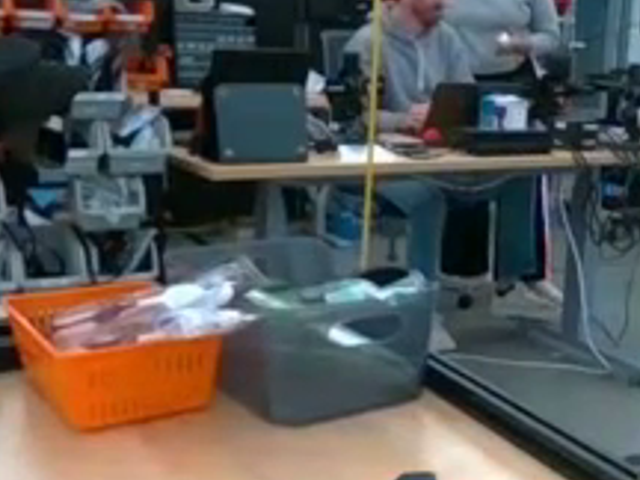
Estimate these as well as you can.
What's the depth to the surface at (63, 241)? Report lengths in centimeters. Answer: 240.9 cm
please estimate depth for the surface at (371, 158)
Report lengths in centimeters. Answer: 253.7 cm
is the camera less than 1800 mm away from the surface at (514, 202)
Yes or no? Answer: No
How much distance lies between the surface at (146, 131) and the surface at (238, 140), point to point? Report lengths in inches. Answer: 8.5 in
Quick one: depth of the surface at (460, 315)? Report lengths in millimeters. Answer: 3784 mm
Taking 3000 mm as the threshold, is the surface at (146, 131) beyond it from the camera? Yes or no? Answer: No
